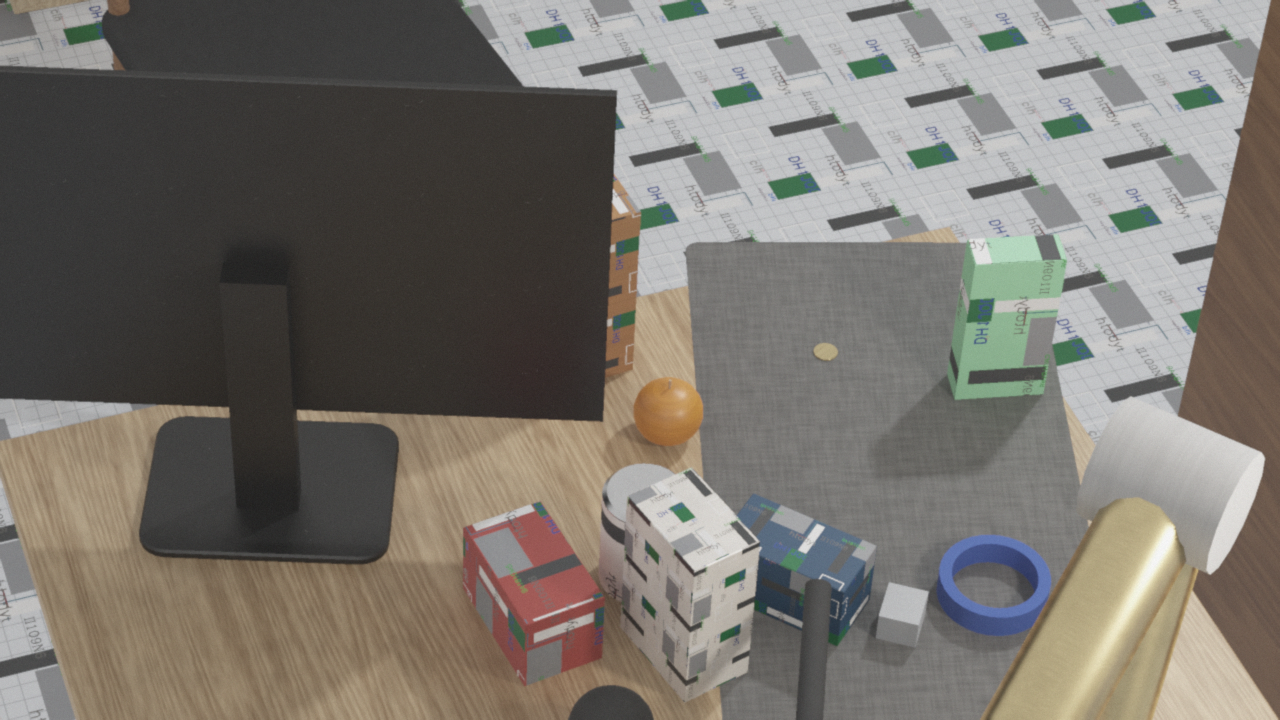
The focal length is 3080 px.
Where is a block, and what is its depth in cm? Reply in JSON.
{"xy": [902, 614], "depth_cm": 264.1}
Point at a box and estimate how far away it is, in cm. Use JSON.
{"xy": [805, 559], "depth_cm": 262.7}
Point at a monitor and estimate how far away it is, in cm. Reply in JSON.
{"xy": [299, 279], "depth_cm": 257.3}
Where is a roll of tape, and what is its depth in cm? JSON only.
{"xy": [994, 554], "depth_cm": 272.1}
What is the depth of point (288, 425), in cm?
265.5
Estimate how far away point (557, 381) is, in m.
2.650
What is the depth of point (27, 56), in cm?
468.7
